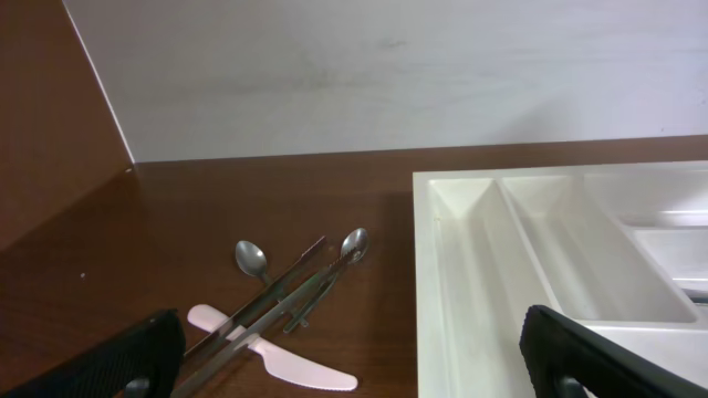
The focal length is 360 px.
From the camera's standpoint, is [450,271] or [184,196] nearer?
[450,271]

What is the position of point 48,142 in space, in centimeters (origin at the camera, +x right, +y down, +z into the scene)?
(-46.1, -8.7, 53.1)

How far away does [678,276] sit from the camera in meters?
0.308

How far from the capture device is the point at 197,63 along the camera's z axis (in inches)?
22.71

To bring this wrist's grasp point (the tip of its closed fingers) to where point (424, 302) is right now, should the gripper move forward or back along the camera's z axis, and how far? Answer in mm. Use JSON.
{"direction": "forward", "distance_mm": 165}

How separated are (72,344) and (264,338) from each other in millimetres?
177

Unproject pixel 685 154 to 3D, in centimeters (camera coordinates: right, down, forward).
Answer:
(45.4, -6.3, 49.0)

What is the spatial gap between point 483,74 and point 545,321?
0.517 m

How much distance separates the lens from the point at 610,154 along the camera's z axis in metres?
0.513

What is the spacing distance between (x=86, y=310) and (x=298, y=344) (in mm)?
229

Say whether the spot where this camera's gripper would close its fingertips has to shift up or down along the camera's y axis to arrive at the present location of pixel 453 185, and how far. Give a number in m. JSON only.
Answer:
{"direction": "up", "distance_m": 0.050}

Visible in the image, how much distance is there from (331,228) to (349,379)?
19.6 centimetres

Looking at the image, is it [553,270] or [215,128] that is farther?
[215,128]

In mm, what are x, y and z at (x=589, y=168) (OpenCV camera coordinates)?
(256, -35, 391)

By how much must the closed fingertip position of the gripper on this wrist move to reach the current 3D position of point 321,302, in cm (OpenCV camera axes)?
(-3.1, 6.0, 23.4)

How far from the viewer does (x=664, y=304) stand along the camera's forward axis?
247 millimetres

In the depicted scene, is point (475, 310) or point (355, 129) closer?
point (475, 310)

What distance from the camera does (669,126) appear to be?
1.757ft

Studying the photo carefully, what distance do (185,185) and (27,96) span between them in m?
0.240

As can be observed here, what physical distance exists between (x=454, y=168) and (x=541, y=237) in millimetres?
178

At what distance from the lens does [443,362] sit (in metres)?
0.221

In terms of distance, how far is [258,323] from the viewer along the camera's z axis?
0.306m

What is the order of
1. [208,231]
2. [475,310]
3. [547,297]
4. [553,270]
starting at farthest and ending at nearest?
[208,231]
[553,270]
[475,310]
[547,297]

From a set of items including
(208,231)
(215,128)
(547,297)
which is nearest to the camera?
(547,297)

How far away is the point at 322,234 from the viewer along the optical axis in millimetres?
419

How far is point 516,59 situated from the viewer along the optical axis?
1.695 feet

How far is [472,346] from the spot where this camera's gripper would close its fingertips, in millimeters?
216
